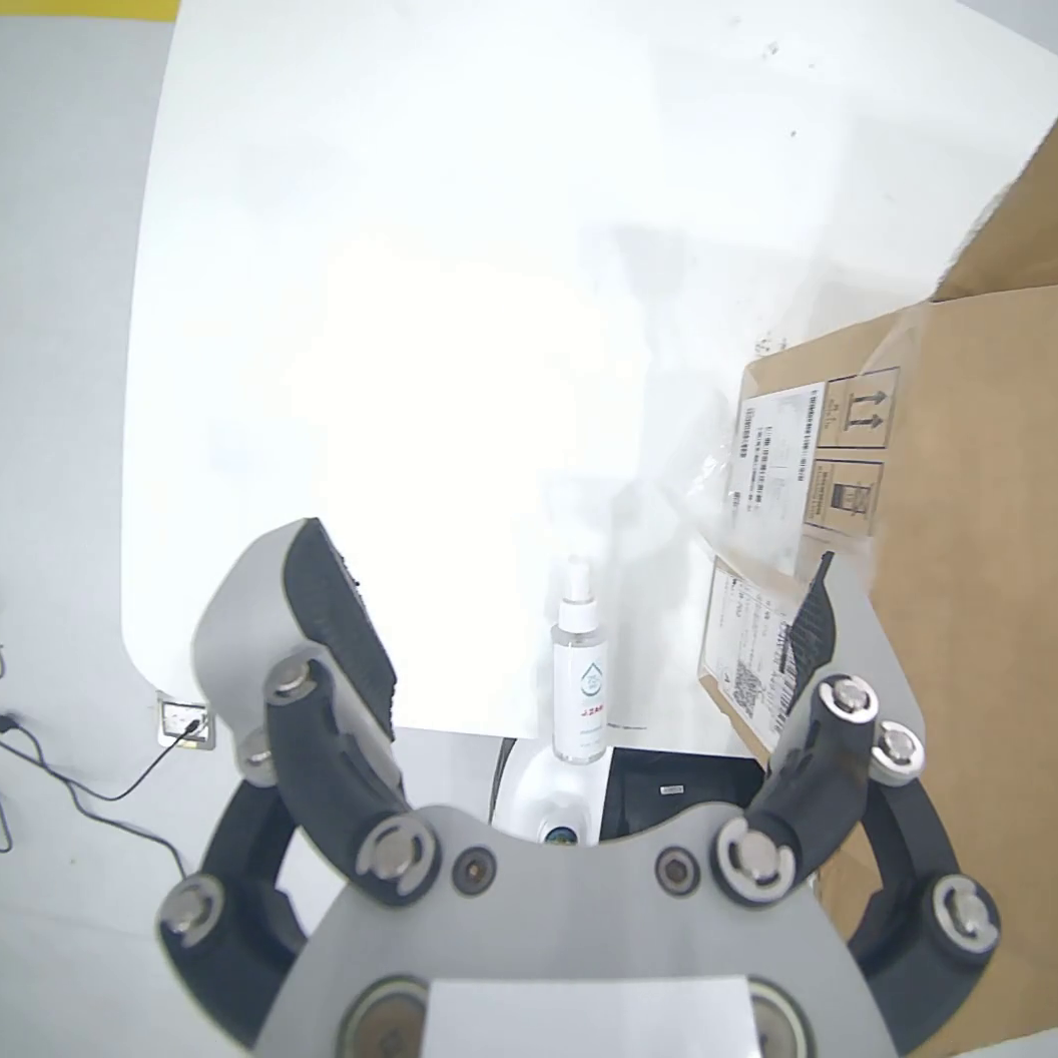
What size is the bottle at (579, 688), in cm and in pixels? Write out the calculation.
Real span ≈ 14.2 cm
Endpoints: (579, 558), (579, 763)
Span in pixels = 763 - 558 = 205 px
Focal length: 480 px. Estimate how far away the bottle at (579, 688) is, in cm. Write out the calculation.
Distance = focal length * real span / span in pixels = 480 * 14.2 / 205 = 33.2 cm
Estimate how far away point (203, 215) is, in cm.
27.3
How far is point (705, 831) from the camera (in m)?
0.061
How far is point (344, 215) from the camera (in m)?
0.284
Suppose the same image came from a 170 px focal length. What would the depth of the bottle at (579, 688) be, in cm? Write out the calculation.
Distance = focal length * real span / span in pixels = 170 * 14.2 / 205 = 11.8 cm
